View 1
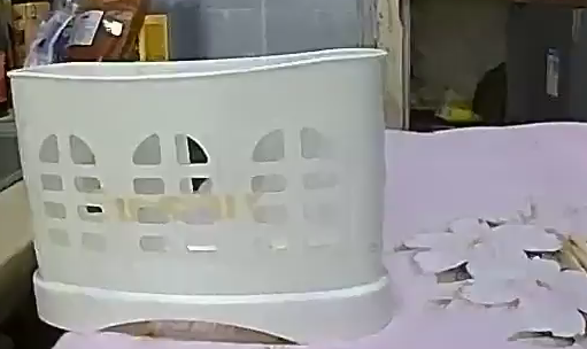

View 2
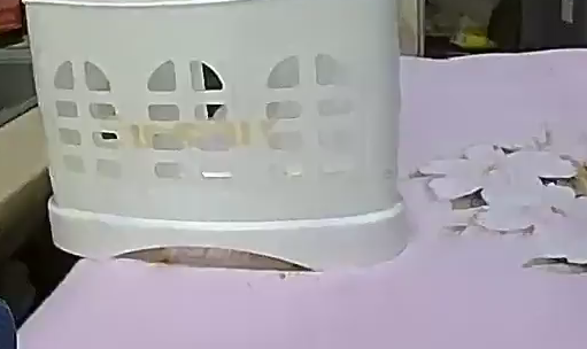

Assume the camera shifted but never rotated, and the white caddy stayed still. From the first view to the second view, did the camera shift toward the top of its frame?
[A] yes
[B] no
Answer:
[B]
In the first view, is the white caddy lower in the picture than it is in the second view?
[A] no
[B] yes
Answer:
[B]
